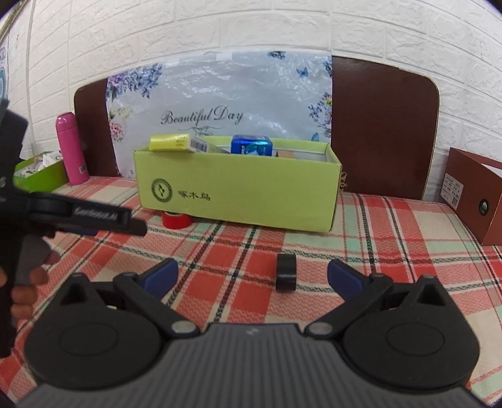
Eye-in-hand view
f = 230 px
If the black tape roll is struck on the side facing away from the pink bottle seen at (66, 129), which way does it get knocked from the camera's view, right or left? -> Left
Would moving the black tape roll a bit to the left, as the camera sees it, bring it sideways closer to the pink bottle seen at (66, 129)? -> Yes
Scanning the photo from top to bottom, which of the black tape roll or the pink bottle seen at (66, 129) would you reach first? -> The pink bottle
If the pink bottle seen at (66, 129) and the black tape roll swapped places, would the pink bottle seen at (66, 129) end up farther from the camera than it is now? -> No
